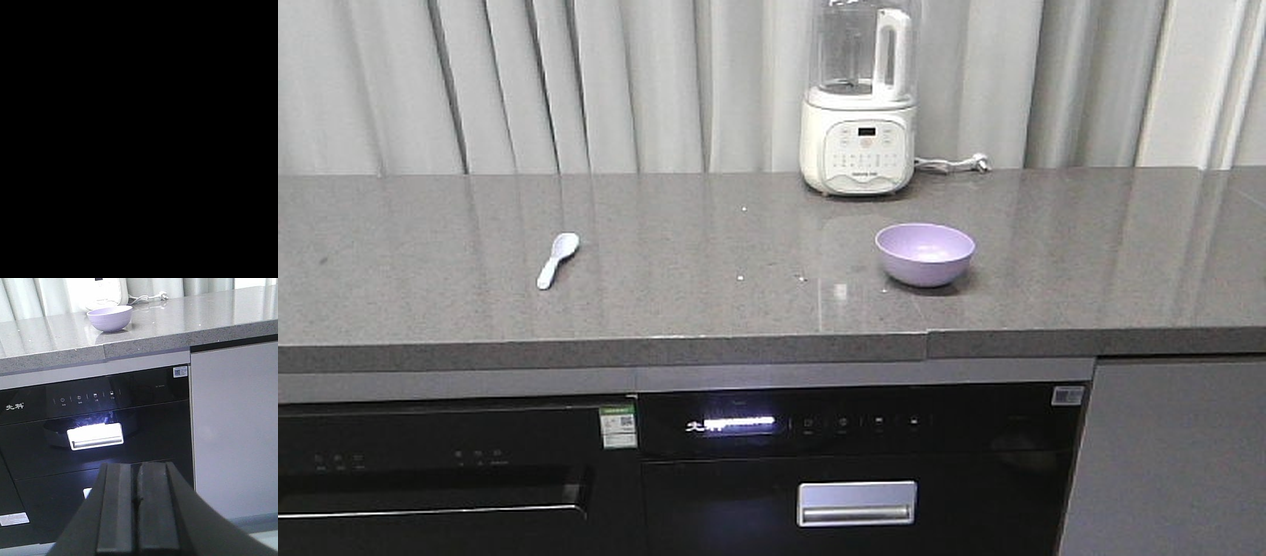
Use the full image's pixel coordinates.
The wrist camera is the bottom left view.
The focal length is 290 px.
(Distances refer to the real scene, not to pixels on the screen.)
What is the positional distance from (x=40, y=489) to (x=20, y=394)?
0.352m

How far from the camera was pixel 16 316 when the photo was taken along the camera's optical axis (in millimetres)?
1315

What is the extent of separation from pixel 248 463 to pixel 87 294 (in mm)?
854

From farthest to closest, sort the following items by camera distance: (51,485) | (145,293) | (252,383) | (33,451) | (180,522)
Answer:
1. (145,293)
2. (51,485)
3. (33,451)
4. (252,383)
5. (180,522)

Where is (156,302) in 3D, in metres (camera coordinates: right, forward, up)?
(0.078, 1.263, 0.512)

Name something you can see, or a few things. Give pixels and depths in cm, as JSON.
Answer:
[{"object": "plain grey panel", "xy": [252, 423], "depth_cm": 89.5}, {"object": "bowl", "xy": [109, 318], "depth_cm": 78.6}]

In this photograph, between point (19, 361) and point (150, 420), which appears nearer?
point (19, 361)

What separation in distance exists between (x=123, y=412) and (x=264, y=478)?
555 mm

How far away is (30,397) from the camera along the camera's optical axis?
809 mm

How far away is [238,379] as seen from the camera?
2.689ft

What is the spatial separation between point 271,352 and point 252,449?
325 mm

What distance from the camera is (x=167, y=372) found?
31.43 inches

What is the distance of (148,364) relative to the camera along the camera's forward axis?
0.780 m

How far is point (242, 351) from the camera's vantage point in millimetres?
778

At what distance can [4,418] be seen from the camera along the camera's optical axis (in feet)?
2.745

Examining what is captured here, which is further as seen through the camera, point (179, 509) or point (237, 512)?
point (237, 512)

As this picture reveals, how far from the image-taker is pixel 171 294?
4.236 ft

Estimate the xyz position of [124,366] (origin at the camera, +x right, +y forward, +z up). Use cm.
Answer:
(-4.1, 77.9, 13.8)
